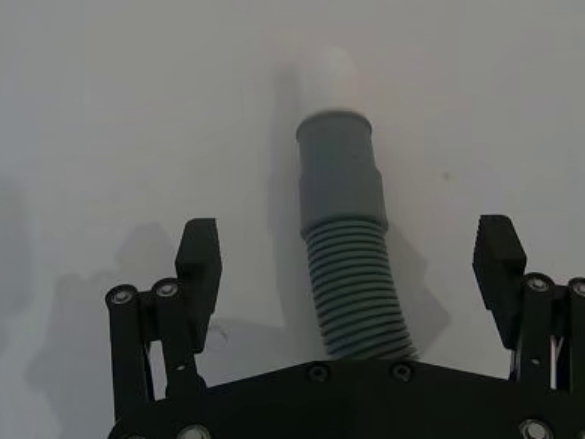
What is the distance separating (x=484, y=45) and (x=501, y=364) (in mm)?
114

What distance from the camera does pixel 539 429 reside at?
95 millimetres

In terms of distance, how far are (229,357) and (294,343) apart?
0.065ft

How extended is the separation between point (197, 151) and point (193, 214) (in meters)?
0.023

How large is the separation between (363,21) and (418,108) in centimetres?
4.5

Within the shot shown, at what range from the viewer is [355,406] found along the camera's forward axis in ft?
0.327

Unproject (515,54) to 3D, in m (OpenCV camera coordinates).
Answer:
(0.082, -0.061, 0.210)

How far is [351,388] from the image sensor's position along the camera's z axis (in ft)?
0.337

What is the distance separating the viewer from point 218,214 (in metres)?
0.202

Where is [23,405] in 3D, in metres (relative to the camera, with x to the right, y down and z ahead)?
(-0.077, 0.053, 0.179)

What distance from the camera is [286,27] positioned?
0.225 metres

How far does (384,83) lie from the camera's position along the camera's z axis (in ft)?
0.690

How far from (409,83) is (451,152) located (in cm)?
3.2

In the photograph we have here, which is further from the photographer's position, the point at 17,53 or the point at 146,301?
the point at 17,53

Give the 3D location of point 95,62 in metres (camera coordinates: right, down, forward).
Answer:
(-0.074, -0.059, 0.222)

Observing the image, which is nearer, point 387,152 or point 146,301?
point 146,301

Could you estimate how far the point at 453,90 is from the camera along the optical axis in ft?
0.675

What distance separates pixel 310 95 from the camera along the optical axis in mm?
209

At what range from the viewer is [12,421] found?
0.178m

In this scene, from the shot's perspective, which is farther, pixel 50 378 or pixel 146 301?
pixel 50 378

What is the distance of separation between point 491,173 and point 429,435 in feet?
0.385
